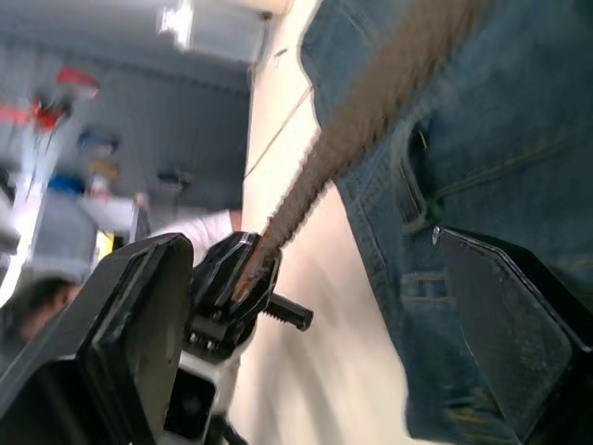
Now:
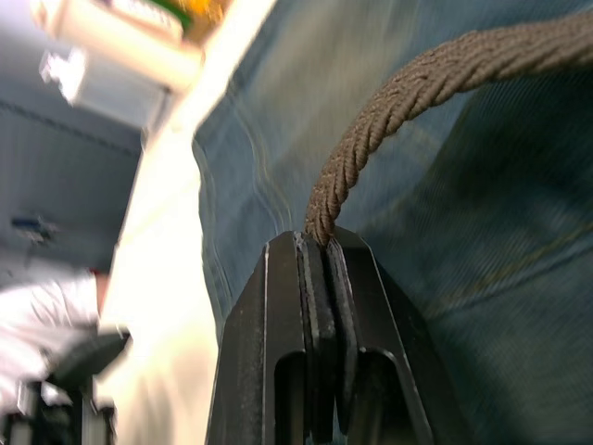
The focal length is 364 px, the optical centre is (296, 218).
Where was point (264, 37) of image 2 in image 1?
out of view
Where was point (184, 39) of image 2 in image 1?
out of view
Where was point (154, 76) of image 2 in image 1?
[253, 3]
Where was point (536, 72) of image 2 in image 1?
on the gripper
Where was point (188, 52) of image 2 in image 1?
out of view
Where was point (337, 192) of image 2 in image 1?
moved
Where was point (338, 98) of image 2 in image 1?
out of view
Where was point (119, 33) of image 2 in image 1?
out of view
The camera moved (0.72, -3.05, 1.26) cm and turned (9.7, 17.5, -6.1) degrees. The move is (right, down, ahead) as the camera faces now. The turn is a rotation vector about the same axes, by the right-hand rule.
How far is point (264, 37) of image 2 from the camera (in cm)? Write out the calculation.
Match in image 1: out of view, so can't triangulate
Depth by eye ≈ 29.7 cm
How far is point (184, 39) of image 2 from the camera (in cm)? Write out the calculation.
Match in image 1: out of view, so can't triangulate
Depth by eye ≈ 48.2 cm
